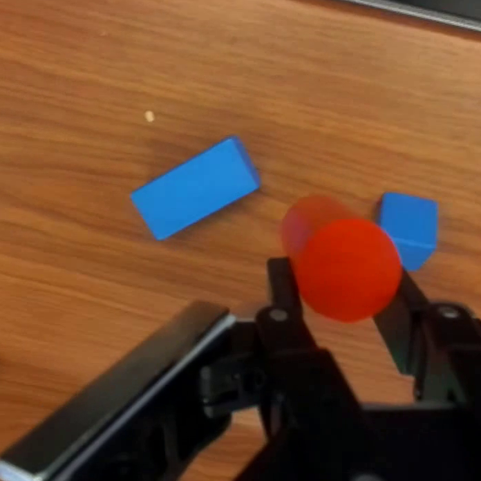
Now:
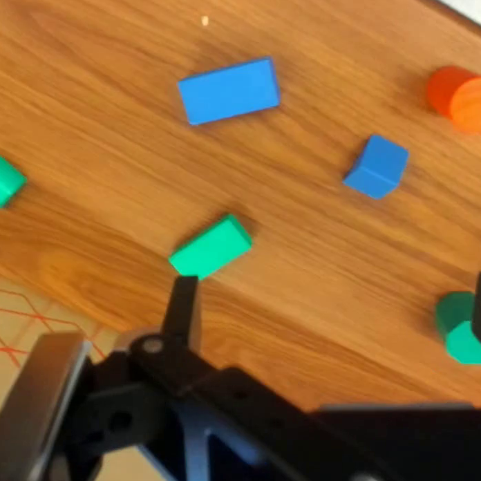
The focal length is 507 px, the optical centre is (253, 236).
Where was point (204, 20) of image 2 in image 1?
[148, 116]
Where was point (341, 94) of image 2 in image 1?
[332, 156]
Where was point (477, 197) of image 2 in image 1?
out of view
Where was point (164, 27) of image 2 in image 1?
[104, 137]
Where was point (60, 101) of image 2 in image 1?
[5, 252]
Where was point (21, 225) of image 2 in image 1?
out of view
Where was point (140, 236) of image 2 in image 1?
hidden
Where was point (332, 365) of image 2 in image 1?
out of view
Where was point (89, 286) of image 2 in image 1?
hidden
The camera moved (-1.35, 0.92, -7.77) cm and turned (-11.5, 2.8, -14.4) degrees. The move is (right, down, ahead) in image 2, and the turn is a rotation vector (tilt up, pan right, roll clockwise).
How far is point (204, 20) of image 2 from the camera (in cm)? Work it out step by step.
Match in image 1: (148, 116)
Lens distortion: small
With the camera's turn undone = (148, 116) rotated by (11.5, -2.8, 14.4) degrees = (163, -28)
Parallax in y = -28 - 20 = -48 px
Pixels from centre = -28 - 236 = -264 px
Depth = (focal length * move down - pixels from centre * move ahead) / parallax = (507 * 0.92 - (-264) * (-7.77)) / (-48) = (466.44 - 2051.28) / (-48) = -1584.84 / (-48) = 33.0 cm
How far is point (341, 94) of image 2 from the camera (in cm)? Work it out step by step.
Match in image 1: (332, 156)
Lens distortion: small
With the camera's turn undone = (332, 156) rotated by (11.5, -2.8, 14.4) degrees = (341, 70)
Parallax in y = 70 - 94 = -24 px
Pixels from centre = 70 - 236 = -166 px
Depth = (focal length * move down - pixels from centre * move ahead) / parallax = (507 * 0.92 - (-166) * (-7.77)) / (-24) = (466.44 - 1289.82) / (-24) = -823.38 / (-24) = 34.3 cm
